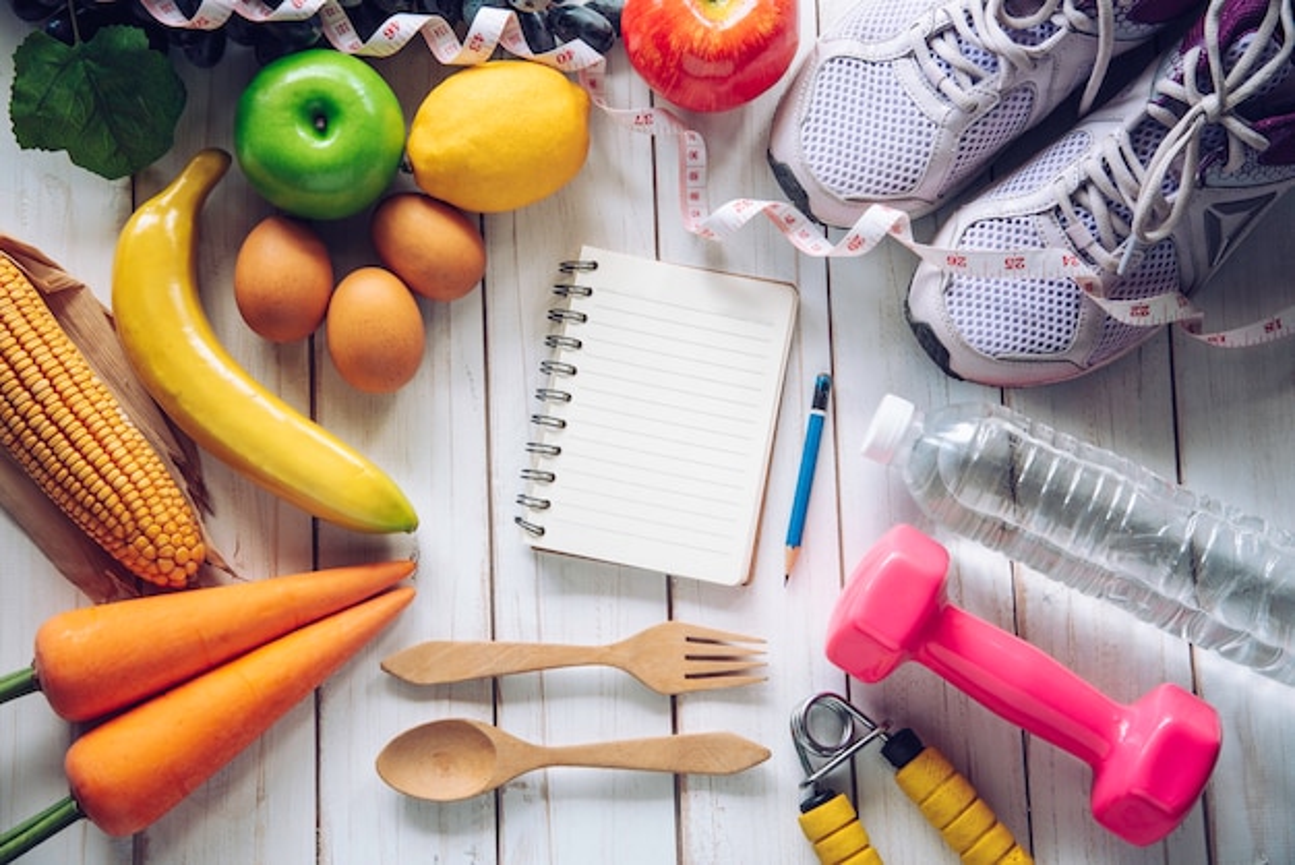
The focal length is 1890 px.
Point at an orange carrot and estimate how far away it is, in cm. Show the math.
Pixel: (185, 636)
Edge pixels: (36, 677), (412, 565)
Size in the image = √((412 - 36)² + (677 - 565)²) = 392 px
True size ≈ 17.7 cm
Depth = focal length × true size / size in the image = 1890 × 17.7 / 392 = 85.3 cm
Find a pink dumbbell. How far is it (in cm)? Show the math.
Pixel: (1027, 688)
Edge pixels: (849, 584), (1200, 791)
Size in the image = √((1200 - 849)² + (791 - 584)²) = 407 px
True size ≈ 18.6 cm
Depth = focal length × true size / size in the image = 1890 × 18.6 / 407 = 86.4 cm
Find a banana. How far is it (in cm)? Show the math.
Pixel: (220, 377)
Edge pixels: (125, 228), (356, 530)
Size in the image = √((356 - 125)² + (530 - 228)²) = 380 px
True size ≈ 17.5 cm
Depth = focal length × true size / size in the image = 1890 × 17.5 / 380 = 87.0 cm
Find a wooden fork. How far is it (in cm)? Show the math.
Pixel: (631, 654)
Edge pixels: (383, 663), (760, 654)
Size in the image = √((760 - 383)² + (663 - 654)²) = 377 px
True size ≈ 17.8 cm
Depth = focal length × true size / size in the image = 1890 × 17.8 / 377 = 89.2 cm
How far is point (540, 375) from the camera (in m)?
0.919
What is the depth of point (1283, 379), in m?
0.929
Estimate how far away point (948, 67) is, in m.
0.890
